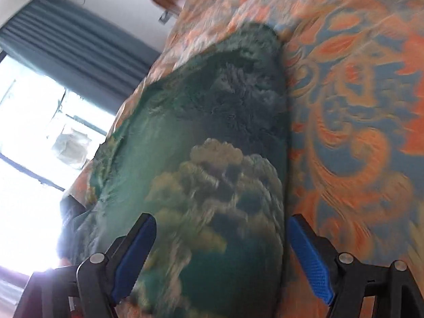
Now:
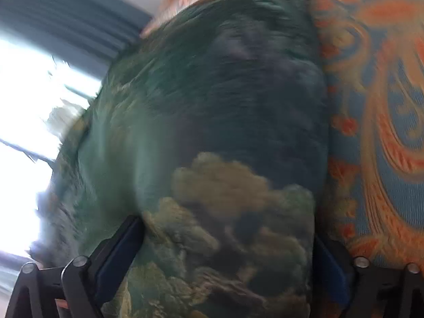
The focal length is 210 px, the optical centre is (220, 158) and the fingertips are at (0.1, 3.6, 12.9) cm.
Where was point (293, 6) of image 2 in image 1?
[265, 53]
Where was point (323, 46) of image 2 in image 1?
[289, 79]
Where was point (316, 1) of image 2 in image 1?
[287, 45]
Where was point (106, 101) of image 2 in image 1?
[143, 118]
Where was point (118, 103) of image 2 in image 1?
[152, 117]
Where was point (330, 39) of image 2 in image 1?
[294, 74]
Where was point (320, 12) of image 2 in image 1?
[289, 54]
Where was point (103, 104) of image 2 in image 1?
[141, 120]
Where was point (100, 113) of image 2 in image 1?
[138, 126]
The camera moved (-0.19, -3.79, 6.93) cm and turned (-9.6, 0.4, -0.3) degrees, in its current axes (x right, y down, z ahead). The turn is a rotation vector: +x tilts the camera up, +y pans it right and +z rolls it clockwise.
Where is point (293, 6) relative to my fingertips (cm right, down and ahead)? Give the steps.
Match in image 1: (265, 53)
Lens distortion: too large to triangulate
Estimated depth ≈ 11.2 cm
Right of the camera ≈ 5.1 cm
Down from the camera ≈ -10.7 cm
From the fingertips = (right, down, depth) − fingertips = (5.1, -10.7, 11.2) − (0.1, 3.6, 12.9) = (5.0, -14.3, -1.7) cm
Is that point where the fingertips would close? no
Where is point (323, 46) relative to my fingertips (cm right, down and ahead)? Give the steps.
Match in image 1: (289, 79)
Lens distortion: too large to triangulate
Estimated depth ≈ 12.4 cm
Right of the camera ≈ 7.6 cm
Down from the camera ≈ -8.2 cm
From the fingertips = (right, down, depth) − fingertips = (7.6, -8.2, 12.4) − (0.1, 3.6, 12.9) = (7.5, -11.8, -0.5) cm
Is that point where the fingertips would close? no
